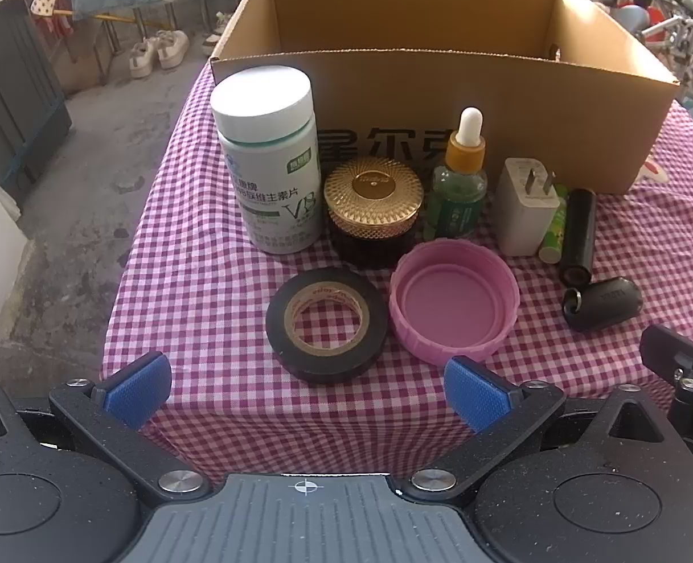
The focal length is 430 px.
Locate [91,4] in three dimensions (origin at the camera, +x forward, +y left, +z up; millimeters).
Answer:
(1196, 985, 1090)

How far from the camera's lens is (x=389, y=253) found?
0.810 ft

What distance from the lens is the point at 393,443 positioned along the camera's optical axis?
22.5 centimetres

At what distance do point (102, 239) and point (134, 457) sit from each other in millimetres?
967

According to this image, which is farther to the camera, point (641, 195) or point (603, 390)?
point (641, 195)

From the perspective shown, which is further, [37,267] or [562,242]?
[37,267]

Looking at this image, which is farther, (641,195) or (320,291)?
(641,195)

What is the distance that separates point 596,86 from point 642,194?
13.5 centimetres

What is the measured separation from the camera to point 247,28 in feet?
0.858

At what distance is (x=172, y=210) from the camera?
289 mm

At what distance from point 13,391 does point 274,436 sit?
0.790m

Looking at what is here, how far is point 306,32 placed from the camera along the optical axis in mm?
374

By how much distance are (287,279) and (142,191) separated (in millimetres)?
870

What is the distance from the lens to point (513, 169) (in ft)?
0.786

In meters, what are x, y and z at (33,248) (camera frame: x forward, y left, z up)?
(0.854, 0.777, 0.073)

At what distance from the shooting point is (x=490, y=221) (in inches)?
10.86

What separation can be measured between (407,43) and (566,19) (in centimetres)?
17.0

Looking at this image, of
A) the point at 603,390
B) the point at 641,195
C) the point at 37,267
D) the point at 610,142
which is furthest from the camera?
the point at 37,267

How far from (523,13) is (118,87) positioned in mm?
1440

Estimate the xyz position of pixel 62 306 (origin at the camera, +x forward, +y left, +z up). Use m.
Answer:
(0.771, 0.606, -0.062)

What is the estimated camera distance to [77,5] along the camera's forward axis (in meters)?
1.179

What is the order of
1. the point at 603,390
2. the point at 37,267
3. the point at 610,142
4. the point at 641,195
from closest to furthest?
the point at 603,390, the point at 610,142, the point at 641,195, the point at 37,267

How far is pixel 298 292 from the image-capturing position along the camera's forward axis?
0.233 meters
